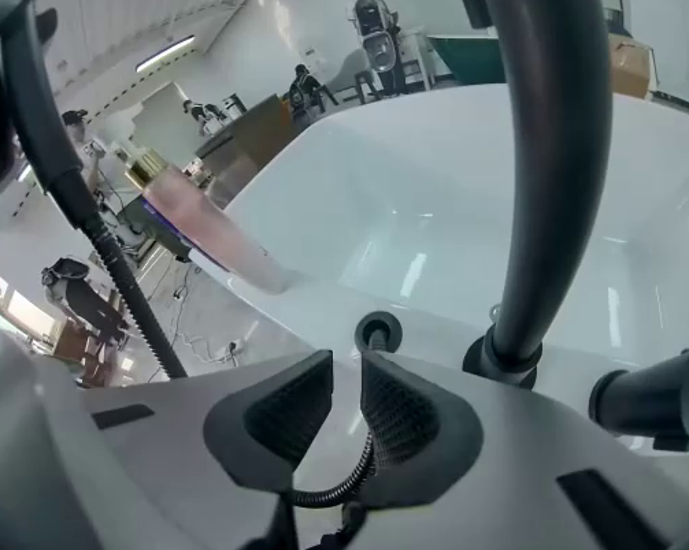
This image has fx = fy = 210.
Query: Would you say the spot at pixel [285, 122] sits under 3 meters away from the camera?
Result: yes
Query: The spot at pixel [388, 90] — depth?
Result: 2.07 meters
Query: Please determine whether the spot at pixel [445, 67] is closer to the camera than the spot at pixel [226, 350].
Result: no
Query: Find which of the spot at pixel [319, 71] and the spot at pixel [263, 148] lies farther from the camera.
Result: the spot at pixel [319, 71]
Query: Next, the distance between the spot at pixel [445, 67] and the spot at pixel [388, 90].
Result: 0.90 meters
